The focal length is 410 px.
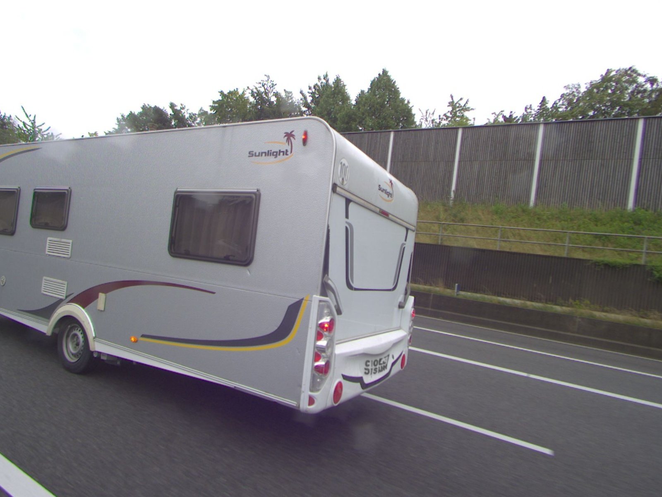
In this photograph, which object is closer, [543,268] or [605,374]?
[605,374]

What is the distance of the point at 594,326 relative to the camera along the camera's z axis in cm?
1436

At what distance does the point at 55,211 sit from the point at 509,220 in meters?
19.5

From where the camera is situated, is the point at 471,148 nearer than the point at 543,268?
Yes

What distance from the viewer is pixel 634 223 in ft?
59.3

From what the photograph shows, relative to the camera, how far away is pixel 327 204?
296 cm

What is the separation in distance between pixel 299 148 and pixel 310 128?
159mm

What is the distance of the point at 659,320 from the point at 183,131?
16.2 metres

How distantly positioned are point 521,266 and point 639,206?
763 centimetres

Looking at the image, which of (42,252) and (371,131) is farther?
(42,252)

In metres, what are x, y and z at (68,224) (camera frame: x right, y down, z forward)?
(-2.79, -0.24, 4.19)

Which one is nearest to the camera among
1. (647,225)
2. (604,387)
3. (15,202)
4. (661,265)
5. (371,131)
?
(371,131)

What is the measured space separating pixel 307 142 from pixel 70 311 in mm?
3135

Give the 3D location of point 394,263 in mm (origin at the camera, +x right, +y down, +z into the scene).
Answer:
(402, 90, 2626)

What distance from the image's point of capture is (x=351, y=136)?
2.82m

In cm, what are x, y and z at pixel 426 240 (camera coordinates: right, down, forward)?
(58, -4, 255)

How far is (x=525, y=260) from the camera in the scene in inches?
653

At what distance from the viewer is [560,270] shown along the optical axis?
16.0 m

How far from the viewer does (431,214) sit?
2.54 m

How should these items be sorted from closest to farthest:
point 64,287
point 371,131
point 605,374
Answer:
1. point 371,131
2. point 64,287
3. point 605,374

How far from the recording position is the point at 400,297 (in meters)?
2.57

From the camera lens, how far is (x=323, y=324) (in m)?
2.79

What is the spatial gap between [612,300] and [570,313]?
160 cm
